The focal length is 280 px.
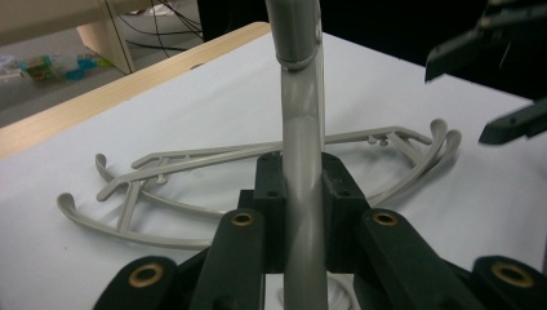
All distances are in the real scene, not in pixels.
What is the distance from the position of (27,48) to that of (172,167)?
7.078ft

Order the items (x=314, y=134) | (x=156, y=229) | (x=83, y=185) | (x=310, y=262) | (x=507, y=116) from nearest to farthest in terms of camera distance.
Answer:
(x=310, y=262) → (x=314, y=134) → (x=507, y=116) → (x=156, y=229) → (x=83, y=185)

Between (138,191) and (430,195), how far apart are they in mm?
307

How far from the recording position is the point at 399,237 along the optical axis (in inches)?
2.56

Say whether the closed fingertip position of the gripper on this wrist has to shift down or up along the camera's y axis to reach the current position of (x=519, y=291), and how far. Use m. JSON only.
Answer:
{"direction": "down", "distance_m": 0.018}

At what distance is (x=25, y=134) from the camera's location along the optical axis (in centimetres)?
36.9

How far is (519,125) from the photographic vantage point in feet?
0.510

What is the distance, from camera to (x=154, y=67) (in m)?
0.508

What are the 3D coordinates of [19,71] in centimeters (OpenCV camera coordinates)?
(-148.3, -48.7, 162.4)

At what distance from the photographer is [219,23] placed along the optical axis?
1.434 meters

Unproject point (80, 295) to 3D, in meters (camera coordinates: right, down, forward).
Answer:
(-0.156, 0.113, 0.224)

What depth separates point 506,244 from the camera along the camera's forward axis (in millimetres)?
270

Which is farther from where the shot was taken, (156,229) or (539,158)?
(539,158)

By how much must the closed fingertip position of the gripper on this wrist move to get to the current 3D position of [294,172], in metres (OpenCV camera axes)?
(-0.002, -0.002, -0.018)

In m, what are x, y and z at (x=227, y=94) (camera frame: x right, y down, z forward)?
(-0.069, -0.091, 0.422)

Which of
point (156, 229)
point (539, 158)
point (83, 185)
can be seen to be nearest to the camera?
point (156, 229)

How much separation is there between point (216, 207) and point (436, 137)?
10.54 inches

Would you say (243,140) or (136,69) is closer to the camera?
(243,140)

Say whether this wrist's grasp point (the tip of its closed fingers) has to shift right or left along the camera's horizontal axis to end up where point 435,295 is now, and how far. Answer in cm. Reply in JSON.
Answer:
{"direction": "right", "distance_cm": 1.8}

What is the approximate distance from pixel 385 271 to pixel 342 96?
0.399 m

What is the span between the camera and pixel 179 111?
1.280 ft

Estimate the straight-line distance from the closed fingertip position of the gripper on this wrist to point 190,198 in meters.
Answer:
0.207

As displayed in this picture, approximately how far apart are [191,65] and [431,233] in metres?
0.458

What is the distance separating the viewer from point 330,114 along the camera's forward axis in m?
0.398

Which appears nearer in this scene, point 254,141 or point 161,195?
point 161,195

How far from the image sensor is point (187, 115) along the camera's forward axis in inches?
15.16

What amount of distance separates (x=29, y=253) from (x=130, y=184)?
101 millimetres
